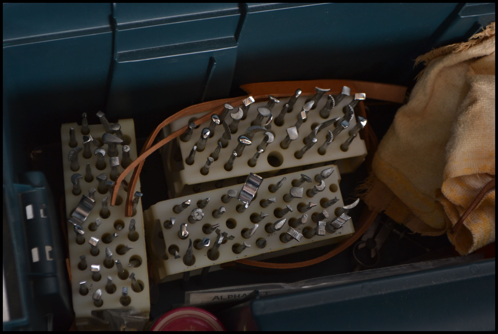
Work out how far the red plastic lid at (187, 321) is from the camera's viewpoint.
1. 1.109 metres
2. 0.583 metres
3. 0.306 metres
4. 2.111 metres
2.
